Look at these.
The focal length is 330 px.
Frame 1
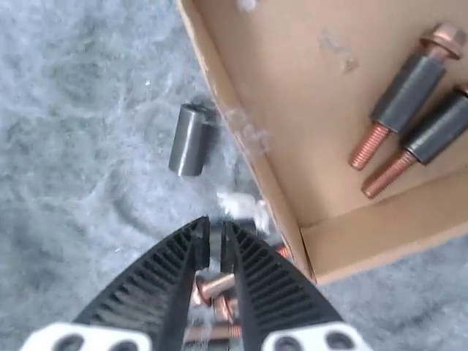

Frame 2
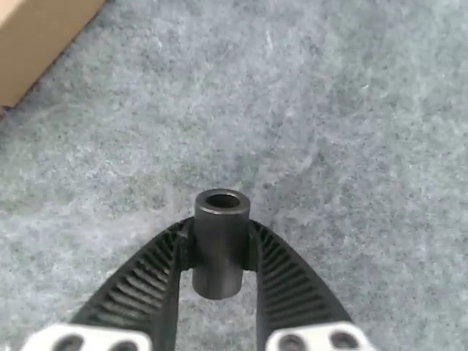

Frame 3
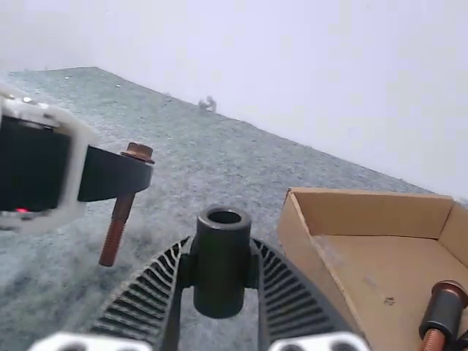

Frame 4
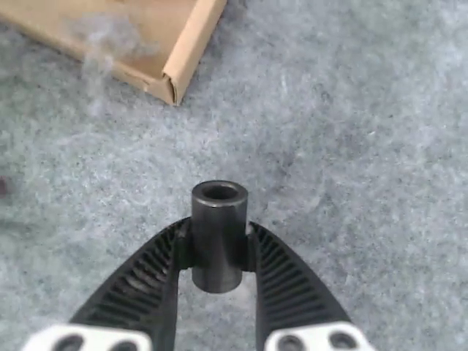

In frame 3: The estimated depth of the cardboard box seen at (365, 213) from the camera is 25.3 centimeters.
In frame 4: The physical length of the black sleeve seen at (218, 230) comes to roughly 4.1 centimeters.
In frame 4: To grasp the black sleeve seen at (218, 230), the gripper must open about 2.0 centimeters.
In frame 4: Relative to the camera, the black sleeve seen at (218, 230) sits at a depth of 11.2 centimeters.
